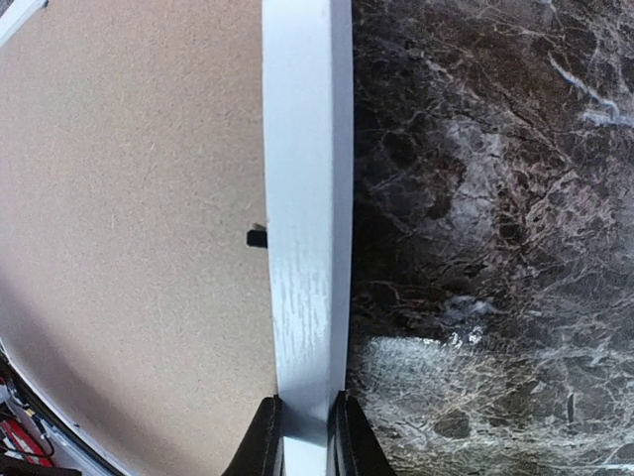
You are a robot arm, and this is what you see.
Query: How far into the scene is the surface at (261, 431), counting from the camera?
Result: Looks like 7.3 centimeters.
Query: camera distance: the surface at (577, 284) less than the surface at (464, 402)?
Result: Yes
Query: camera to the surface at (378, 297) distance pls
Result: Maybe 10.9 centimeters.
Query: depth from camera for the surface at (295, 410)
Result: It's about 8.9 centimeters away.
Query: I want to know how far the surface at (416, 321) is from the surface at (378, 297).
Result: Around 1.5 centimeters.
